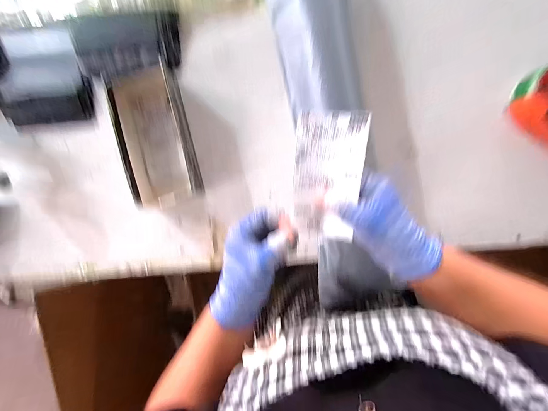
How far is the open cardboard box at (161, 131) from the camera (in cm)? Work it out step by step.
Opposite edges: (137, 73), (172, 205)
Real span: about 23.4 cm
Span in the image = sqrt((172 - 137)^2 + (205 - 73)^2) = 137 px
Focal length: about 260 px
Distance = focal length * real span / span in the image = 260 * 23.4 / 137 = 44.4 cm
